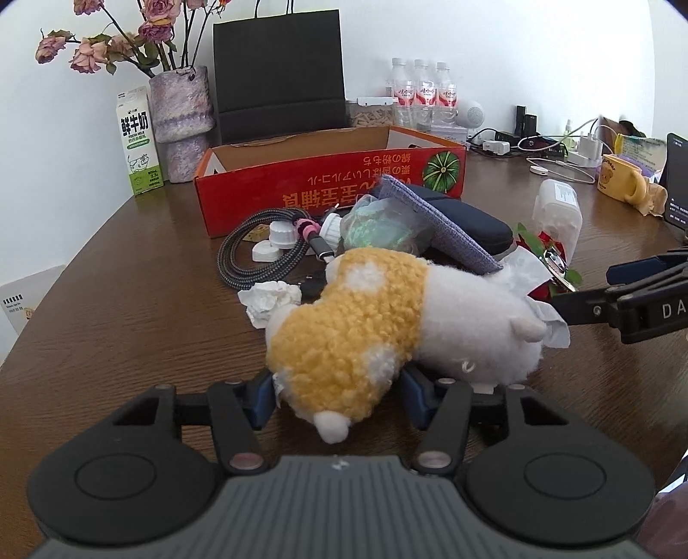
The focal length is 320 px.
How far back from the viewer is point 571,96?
0.750 meters

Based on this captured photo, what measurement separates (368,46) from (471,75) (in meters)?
0.301

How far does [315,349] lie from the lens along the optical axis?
11.7 centimetres

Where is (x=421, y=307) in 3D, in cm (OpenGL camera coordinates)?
(3.4, -0.8, -13.4)

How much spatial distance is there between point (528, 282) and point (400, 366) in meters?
0.111

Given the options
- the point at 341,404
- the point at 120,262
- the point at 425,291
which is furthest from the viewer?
the point at 120,262

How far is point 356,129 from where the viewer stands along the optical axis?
0.522m

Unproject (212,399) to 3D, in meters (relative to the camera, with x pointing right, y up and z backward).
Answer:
(-0.039, -0.033, -0.087)

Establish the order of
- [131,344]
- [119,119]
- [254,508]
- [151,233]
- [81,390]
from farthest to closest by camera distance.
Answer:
1. [119,119]
2. [151,233]
3. [131,344]
4. [81,390]
5. [254,508]

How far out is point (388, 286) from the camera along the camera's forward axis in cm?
13.6

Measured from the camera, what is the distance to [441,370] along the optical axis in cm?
13.4

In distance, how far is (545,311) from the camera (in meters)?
0.143

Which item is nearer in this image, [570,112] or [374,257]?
[374,257]

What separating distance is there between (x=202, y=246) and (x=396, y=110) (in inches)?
19.88

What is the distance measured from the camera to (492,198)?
1.324ft

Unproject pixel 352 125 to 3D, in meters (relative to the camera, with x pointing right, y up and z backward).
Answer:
(0.024, 0.339, -0.610)

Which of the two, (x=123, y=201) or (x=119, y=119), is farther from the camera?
(x=123, y=201)

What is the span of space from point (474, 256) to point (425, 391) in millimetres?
117

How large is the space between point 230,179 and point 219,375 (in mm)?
207

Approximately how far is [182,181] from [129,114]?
0.647 feet

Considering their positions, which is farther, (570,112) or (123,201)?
(570,112)

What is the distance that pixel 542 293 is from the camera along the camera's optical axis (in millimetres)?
195

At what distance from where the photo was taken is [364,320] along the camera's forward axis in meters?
0.126
